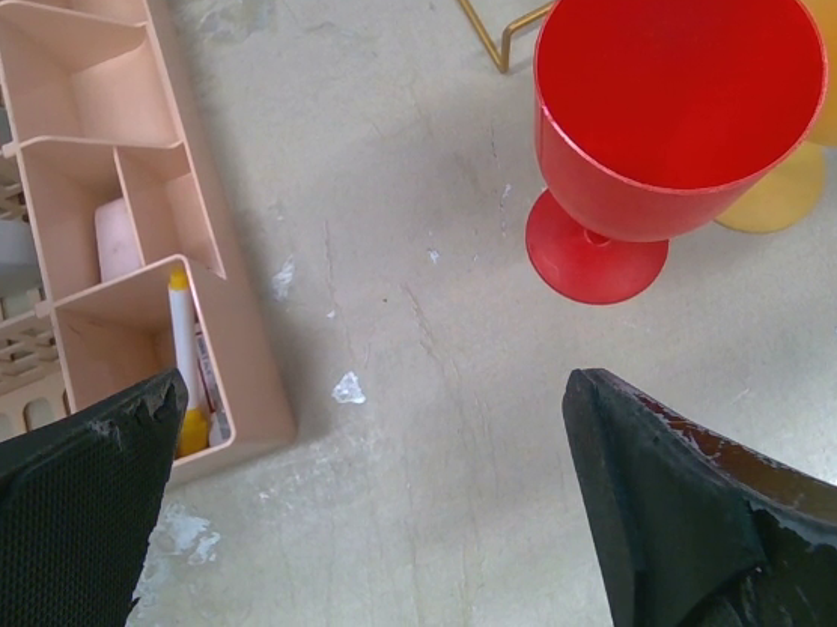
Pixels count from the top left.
The distance from the camera to the red cup at (681, 48) is 9.0 in.
With respect to the fingers, the red cup at (681, 48) is located on the right.
